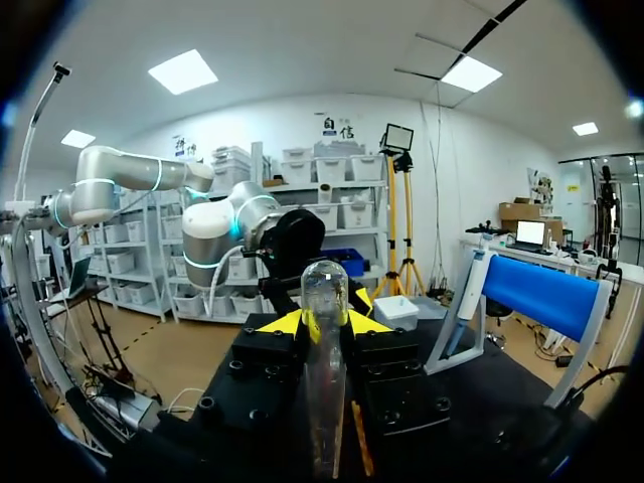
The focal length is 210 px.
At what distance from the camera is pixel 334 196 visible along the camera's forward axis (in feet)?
6.639

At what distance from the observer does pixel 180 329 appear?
1740 mm

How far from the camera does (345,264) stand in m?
1.820

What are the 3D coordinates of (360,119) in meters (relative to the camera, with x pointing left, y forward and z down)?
(-0.421, 2.295, -1.410)

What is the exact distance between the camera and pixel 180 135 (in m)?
2.186

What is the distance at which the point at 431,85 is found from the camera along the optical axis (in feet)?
6.096

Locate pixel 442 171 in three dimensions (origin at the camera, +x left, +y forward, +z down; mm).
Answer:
(-1510, 2385, -826)

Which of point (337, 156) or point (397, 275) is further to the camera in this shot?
point (337, 156)

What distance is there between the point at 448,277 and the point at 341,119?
8.004 feet

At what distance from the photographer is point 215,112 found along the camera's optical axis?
2.193 m

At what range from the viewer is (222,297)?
1.901m

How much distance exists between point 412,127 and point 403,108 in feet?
0.971

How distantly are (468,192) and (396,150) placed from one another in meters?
1.562

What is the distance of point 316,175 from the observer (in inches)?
75.18

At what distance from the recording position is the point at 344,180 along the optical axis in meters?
1.867

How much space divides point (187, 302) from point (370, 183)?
7.132 feet

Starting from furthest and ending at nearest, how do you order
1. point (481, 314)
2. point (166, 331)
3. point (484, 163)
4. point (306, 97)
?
point (484, 163) > point (306, 97) > point (166, 331) > point (481, 314)

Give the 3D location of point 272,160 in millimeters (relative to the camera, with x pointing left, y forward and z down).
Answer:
(618, 2280, -854)

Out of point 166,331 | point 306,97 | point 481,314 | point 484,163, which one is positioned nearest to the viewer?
point 481,314

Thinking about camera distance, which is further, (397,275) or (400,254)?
(400,254)

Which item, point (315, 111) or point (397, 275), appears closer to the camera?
point (397, 275)

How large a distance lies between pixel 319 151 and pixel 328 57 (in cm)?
108.7

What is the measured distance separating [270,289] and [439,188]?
2.701 meters
